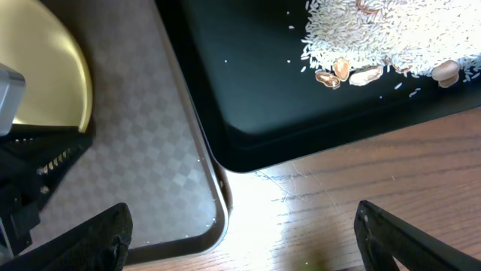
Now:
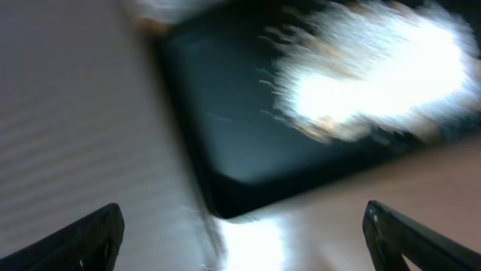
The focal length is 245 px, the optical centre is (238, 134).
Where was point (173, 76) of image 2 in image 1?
[177, 13]
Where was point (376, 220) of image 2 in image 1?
on the gripper
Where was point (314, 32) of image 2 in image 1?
out of view
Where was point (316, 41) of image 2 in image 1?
out of view
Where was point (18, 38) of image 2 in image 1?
out of view
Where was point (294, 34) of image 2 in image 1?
out of view
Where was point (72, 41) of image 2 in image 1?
out of view
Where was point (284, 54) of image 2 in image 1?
out of view
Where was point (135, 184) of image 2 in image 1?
[136, 134]
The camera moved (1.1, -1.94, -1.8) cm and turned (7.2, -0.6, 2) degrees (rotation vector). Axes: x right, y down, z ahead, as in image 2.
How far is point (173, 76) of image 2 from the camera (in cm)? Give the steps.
In image 1: (177, 13)
Lens distortion: small
Corrected for the turn = (177, 13) rotated by (-7.2, 0.6, -2) degrees = (179, 51)
Parallax in y = 51 − 76 = -25 px
Pixels from centre = 51 − 134 = -83 px
Depth = (focal length × move down − pixels from centre × move ahead) / parallax = (245 × (-1.94) − (-83) × (-1.8)) / (-25) = (-475.3 − 149.4) / (-25) = -624.7 / (-25) = 25.0 cm
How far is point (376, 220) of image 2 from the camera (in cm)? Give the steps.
In image 1: it moves with the camera, so can't triangulate
Estimated depth ≈ 8.4 cm
